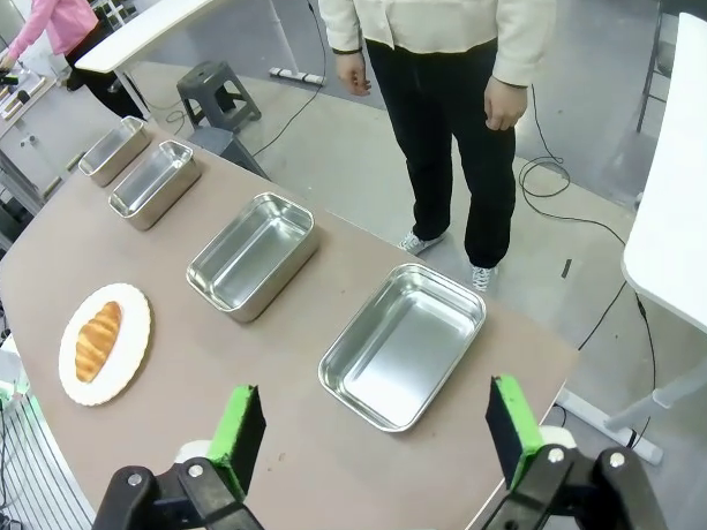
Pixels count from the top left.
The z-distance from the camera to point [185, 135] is 253.9 cm.
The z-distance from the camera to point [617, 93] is 192.6 cm.
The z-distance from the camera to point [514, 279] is 148.5 cm.
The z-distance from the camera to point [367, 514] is 40.4 cm.
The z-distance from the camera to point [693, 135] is 58.2 cm.
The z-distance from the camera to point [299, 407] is 49.0 cm.
